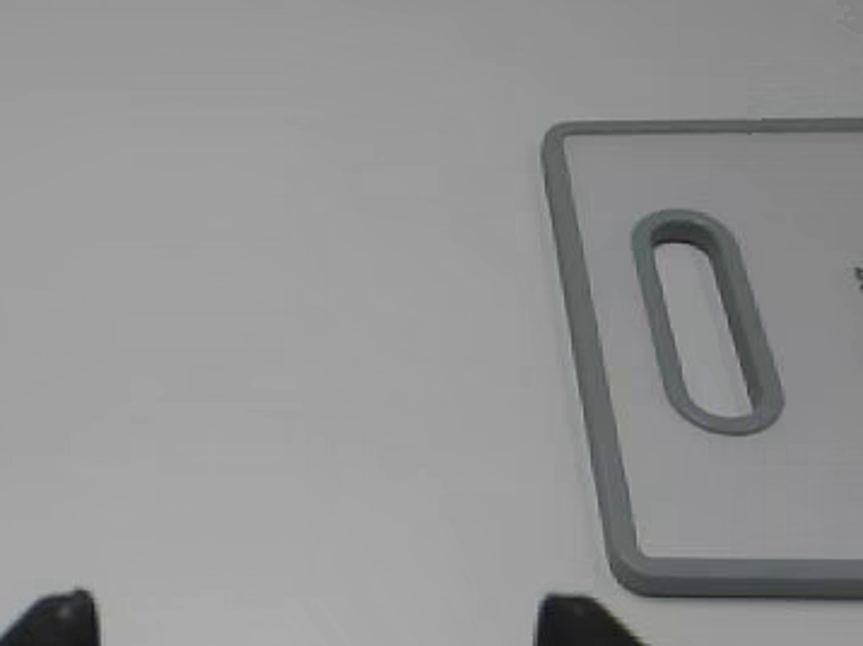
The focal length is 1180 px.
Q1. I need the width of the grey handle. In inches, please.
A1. 1.6 in

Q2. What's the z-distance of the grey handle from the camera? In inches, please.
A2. 19.0 in

